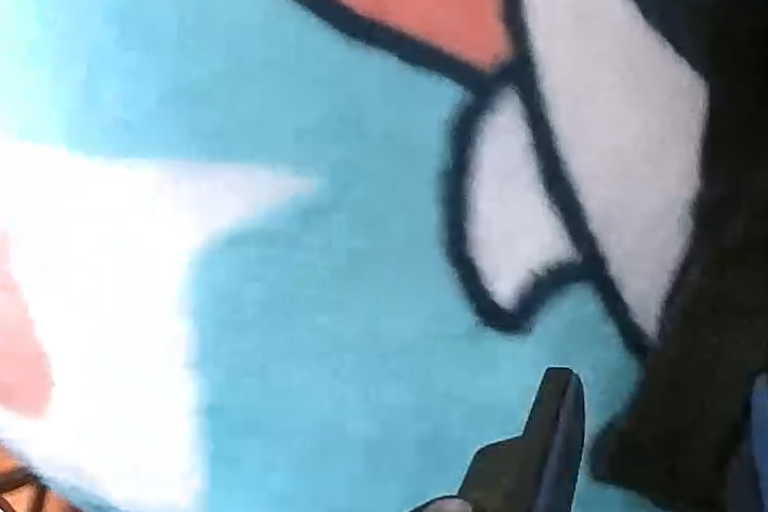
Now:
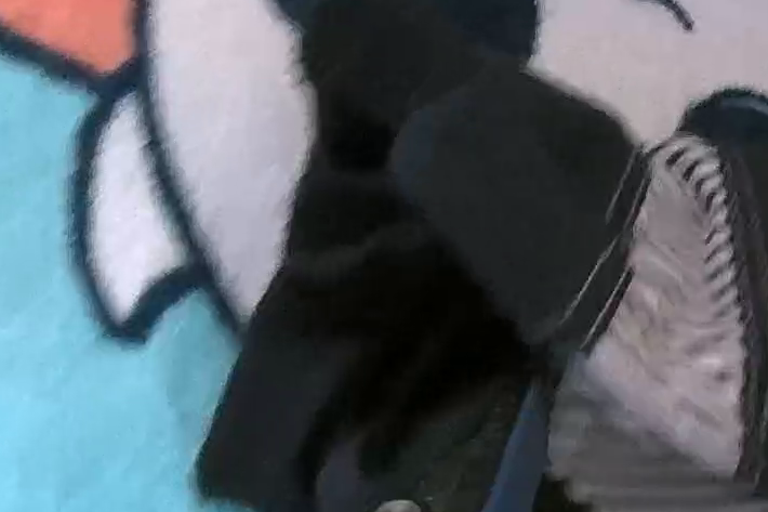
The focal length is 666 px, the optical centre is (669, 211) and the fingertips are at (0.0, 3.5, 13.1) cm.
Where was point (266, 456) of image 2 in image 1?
[690, 438]
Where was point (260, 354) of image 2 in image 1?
[679, 341]
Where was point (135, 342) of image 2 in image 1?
[515, 333]
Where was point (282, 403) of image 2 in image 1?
[709, 390]
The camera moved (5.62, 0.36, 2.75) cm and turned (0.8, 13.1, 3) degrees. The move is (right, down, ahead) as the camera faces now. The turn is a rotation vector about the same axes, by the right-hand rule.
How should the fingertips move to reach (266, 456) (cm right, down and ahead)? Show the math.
Same point in image 1: (690, 438)
Lens distortion: too large to triangulate
Depth by eye ≈ 11.2 cm
Right of the camera ≈ -8.3 cm
Down from the camera ≈ 5.0 cm
From the fingertips = (right, down, depth) - fingertips = (-8.3, 5.0, 11.2) - (0.0, 3.5, 13.1) = (-8.3, 1.5, -1.9) cm
Between the fingers? no
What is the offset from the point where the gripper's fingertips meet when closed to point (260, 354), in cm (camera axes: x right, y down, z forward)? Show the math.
Same point in image 1: (679, 341)
Lens distortion: too large to triangulate
Depth by eye ≈ 11.8 cm
Right of the camera ≈ -8.6 cm
Down from the camera ≈ 3.0 cm
From the fingertips = (right, down, depth) - fingertips = (-8.6, 3.0, 11.8) - (0.0, 3.5, 13.1) = (-8.6, -0.5, -1.3) cm
Between the fingers? no
